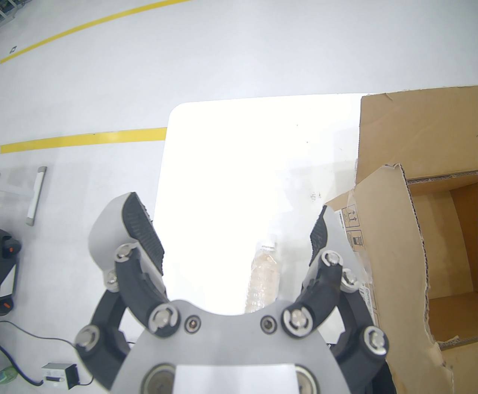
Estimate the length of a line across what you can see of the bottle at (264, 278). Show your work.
Physical span ≈ 6.6 cm
Opposite edges: (249, 276), (279, 280)
Span in the image = √((279 - 249)² + (280 - 276)²) = 30 px
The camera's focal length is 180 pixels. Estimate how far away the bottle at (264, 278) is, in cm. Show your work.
Depth = focal length · physical span / span in the image = 180 · 6.6 / 30 = 39.6 cm
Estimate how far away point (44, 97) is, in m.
1.54
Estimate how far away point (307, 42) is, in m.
1.21
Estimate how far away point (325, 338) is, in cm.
35.9
